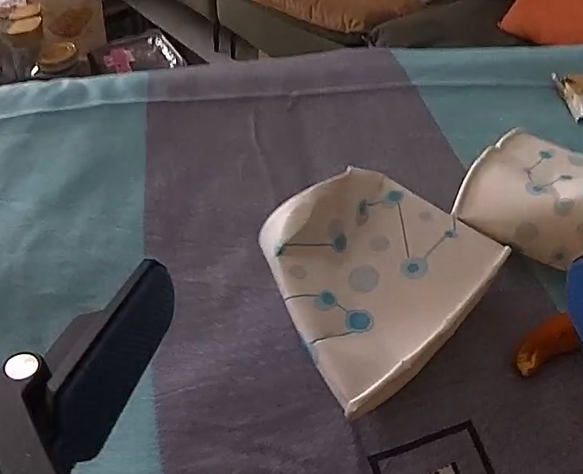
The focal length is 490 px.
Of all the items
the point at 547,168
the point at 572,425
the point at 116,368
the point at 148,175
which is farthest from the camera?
the point at 148,175

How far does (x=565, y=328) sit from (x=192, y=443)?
14.3cm

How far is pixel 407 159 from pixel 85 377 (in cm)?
20.8

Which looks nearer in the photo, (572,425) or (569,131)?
(572,425)

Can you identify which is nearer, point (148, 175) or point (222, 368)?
point (222, 368)

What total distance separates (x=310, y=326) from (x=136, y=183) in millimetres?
121

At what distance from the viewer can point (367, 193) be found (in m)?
0.180

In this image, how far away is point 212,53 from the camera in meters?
1.728

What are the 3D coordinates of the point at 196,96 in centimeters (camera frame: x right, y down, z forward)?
(-5.7, -8.0, 27.3)

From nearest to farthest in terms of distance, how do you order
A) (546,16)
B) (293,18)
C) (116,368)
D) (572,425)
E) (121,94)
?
(116,368) → (572,425) → (121,94) → (546,16) → (293,18)

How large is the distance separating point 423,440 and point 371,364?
0.038 metres

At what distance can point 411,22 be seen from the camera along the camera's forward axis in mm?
1111

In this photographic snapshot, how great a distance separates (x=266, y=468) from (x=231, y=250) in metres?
0.094

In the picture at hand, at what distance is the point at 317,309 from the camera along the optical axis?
156 mm

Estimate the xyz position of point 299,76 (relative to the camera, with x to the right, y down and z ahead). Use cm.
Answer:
(0.4, -10.0, 29.4)

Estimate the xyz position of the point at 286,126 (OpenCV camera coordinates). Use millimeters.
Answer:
(-3, -60, 263)

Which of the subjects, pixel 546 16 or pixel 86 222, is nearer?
pixel 86 222

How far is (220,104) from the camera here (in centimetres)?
27.2

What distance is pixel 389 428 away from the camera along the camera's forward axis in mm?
158

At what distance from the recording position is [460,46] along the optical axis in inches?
41.34

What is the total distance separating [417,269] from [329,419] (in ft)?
0.200

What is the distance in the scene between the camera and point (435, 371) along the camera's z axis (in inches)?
6.79

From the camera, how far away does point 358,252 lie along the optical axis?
168 millimetres
